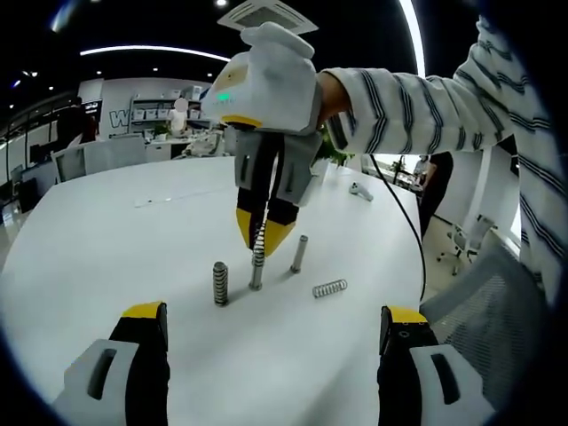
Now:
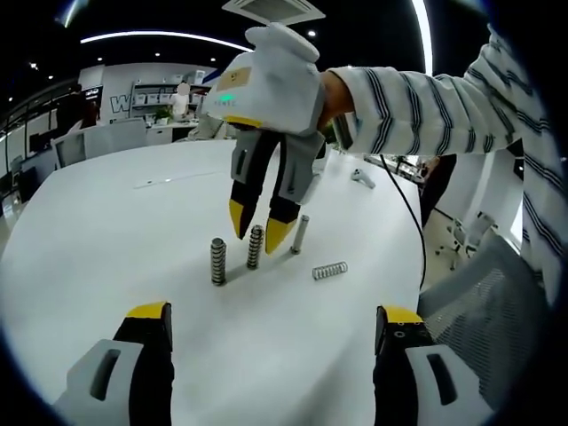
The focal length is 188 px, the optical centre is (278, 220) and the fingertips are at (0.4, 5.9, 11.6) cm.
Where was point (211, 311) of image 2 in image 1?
[214, 331]
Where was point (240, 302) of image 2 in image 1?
[242, 322]
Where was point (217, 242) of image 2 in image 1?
[219, 266]
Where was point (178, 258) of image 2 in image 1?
[181, 280]
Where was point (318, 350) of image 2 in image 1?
[319, 365]
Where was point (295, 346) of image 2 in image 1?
[296, 363]
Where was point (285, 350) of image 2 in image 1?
[287, 367]
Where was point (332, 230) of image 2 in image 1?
[331, 246]
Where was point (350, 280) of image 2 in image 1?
[350, 296]
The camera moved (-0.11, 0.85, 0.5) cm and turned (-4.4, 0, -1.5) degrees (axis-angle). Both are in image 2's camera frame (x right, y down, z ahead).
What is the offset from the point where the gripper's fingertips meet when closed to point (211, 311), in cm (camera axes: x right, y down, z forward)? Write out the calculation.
Same point in image 1: (214, 331)
Lens distortion: too large to triangulate
Estimated depth ~ 16.4 cm
Right of the camera ~ -6.7 cm
Down from the camera ~ 9.1 cm
Offset = (right, down, depth) - fingertips = (-6.7, 9.1, 16.4) - (0.4, 5.9, 11.6) = (-7.1, 3.2, 4.8) cm
If I closed now, would that point be between the fingertips? no
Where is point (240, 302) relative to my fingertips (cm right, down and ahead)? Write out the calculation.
Same point in image 1: (242, 322)
Lens distortion: too large to triangulate
Estimated depth ~ 18.2 cm
Right of the camera ~ -4.1 cm
Down from the camera ~ 8.5 cm
Offset = (right, down, depth) - fingertips = (-4.1, 8.5, 18.2) - (0.4, 5.9, 11.6) = (-4.5, 2.6, 6.6) cm
If I closed now, would that point be between the fingertips? no
